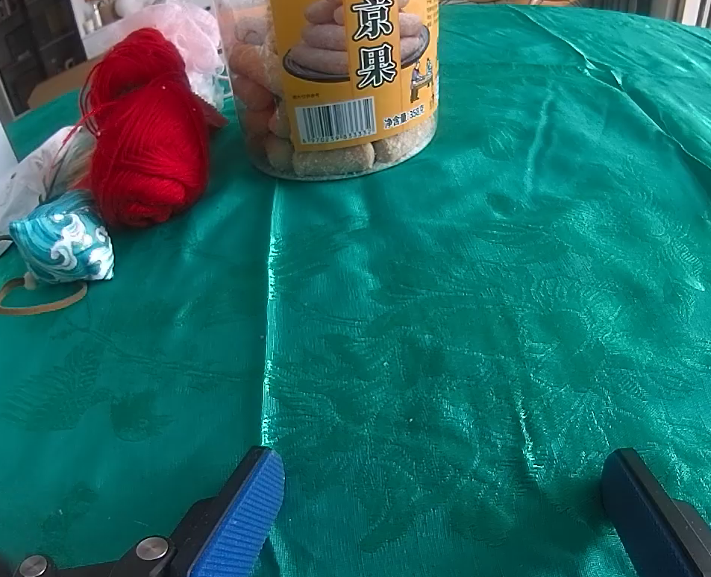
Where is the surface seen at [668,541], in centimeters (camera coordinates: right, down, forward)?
(5.7, 4.7, 6.2)

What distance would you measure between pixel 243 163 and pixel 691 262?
22.8 cm

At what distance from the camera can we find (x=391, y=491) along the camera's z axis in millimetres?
114

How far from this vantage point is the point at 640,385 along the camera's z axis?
11.9cm

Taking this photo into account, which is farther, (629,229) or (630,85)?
(630,85)

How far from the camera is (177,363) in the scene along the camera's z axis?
0.158 meters

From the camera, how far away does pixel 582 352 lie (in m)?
0.133

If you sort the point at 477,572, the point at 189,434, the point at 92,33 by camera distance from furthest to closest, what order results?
the point at 92,33 → the point at 189,434 → the point at 477,572

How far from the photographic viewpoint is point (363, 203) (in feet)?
0.672

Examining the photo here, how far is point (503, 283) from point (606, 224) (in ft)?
0.200

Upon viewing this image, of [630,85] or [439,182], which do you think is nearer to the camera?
[439,182]

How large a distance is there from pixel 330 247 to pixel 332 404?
7.2 centimetres

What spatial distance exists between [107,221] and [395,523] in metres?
0.191

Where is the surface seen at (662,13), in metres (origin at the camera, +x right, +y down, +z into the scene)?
(1.454, -1.472, 1.649)

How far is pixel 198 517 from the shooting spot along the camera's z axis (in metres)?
0.084

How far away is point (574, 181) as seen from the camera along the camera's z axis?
19.7cm

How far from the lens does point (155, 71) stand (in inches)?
8.20
